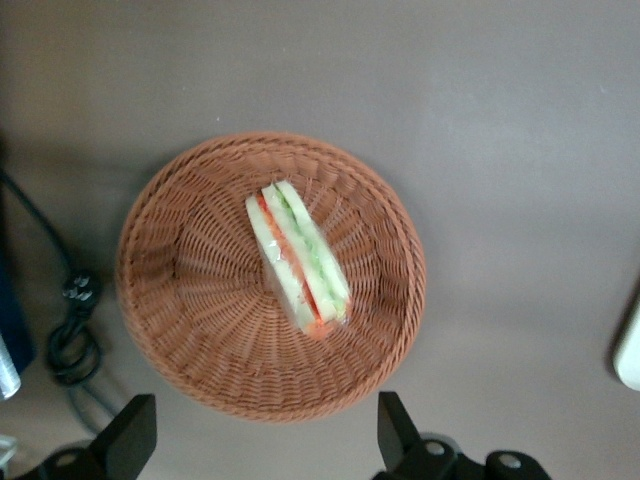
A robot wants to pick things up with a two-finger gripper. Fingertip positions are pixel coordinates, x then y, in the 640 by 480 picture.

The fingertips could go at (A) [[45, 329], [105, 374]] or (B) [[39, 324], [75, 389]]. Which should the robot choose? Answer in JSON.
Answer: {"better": "A", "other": "slips"}

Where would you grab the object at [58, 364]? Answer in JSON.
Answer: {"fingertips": [[47, 312], [107, 324]]}

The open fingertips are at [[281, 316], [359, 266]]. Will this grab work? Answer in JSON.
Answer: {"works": true}

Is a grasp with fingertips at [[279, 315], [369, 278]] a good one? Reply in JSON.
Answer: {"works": true}

